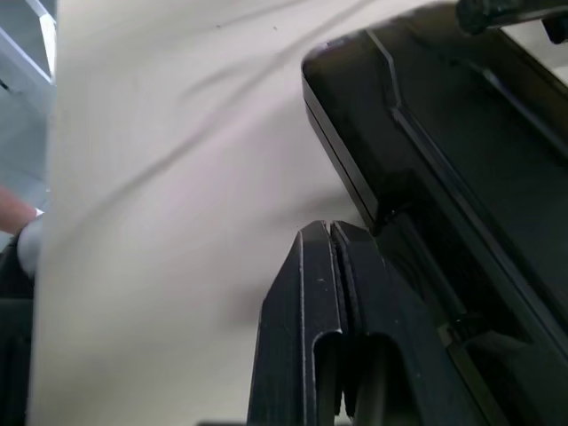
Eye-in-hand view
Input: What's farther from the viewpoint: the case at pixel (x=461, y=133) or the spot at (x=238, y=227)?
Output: the spot at (x=238, y=227)
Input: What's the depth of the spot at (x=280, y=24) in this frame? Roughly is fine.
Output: about 21 cm
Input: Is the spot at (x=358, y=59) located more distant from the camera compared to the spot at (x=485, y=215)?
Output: yes
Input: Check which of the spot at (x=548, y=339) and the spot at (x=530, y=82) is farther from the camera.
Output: the spot at (x=530, y=82)
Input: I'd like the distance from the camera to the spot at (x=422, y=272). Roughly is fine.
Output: about 9 cm
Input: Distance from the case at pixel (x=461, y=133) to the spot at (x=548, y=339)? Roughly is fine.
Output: about 6 cm
